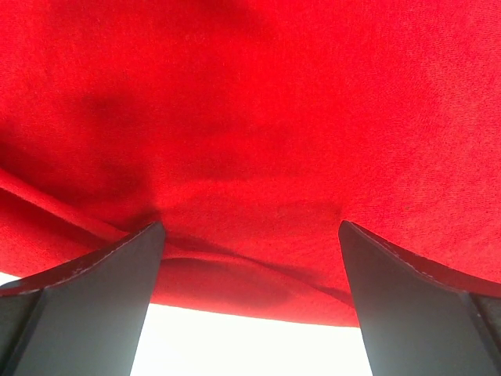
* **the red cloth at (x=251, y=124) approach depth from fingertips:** 3 centimetres.
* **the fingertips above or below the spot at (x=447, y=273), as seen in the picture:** Above.
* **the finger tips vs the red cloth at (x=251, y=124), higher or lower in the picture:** Lower.
